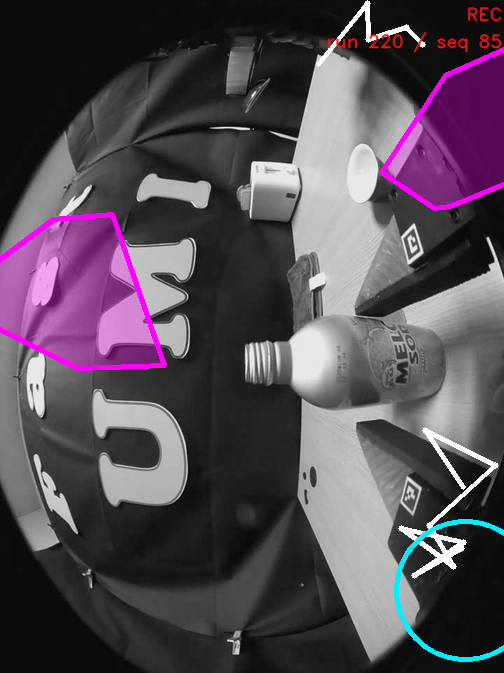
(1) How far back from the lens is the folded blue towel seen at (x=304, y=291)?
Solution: 50.7 cm.
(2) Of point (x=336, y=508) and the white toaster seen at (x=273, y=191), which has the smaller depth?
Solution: Point (x=336, y=508).
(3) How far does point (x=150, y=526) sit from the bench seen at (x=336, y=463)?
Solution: 61.1 cm.
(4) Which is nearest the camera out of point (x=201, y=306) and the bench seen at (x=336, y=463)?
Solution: The bench seen at (x=336, y=463).
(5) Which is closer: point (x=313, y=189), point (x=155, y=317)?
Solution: Point (x=313, y=189).
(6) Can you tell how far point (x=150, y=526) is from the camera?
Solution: 40.6 cm.
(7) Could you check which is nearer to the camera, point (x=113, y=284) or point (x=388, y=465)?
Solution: Point (x=388, y=465).
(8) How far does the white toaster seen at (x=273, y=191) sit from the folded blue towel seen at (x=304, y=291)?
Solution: 33.2 cm.
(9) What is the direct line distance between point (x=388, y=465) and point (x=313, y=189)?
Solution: 55.1 cm.
